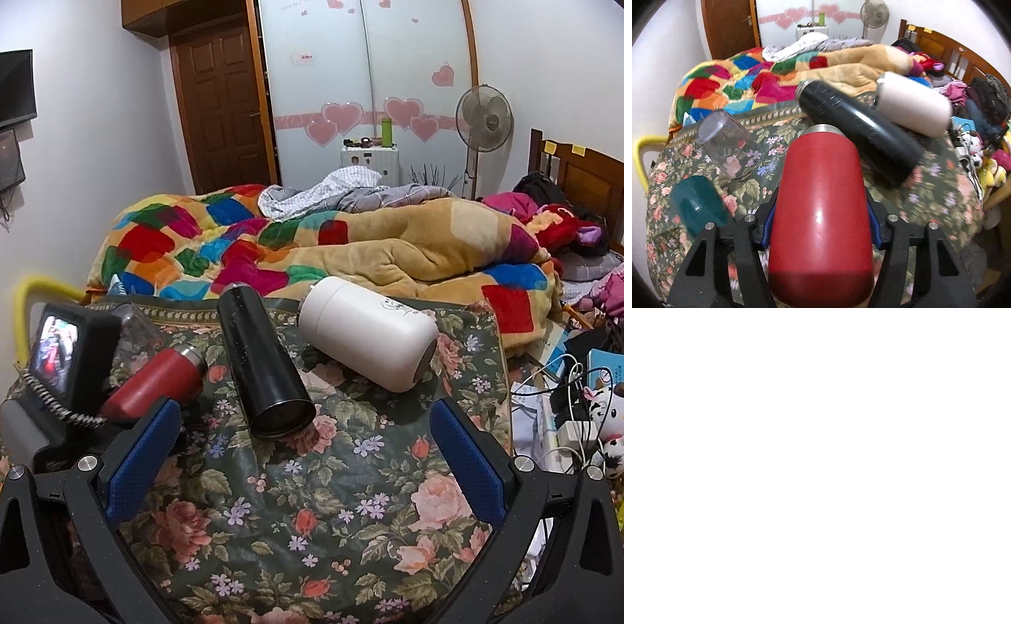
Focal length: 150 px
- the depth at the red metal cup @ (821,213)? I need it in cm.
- 6.9 cm
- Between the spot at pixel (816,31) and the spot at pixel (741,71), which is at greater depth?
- the spot at pixel (816,31)
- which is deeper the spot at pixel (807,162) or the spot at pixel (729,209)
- the spot at pixel (729,209)
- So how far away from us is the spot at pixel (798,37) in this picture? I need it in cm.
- 123.7 cm
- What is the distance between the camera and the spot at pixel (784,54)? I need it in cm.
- 65.2 cm
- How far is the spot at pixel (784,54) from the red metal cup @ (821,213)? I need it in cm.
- 84.4 cm
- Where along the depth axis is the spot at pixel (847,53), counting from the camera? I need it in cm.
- 52.2 cm
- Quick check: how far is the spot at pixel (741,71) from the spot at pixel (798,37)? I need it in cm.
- 107.7 cm
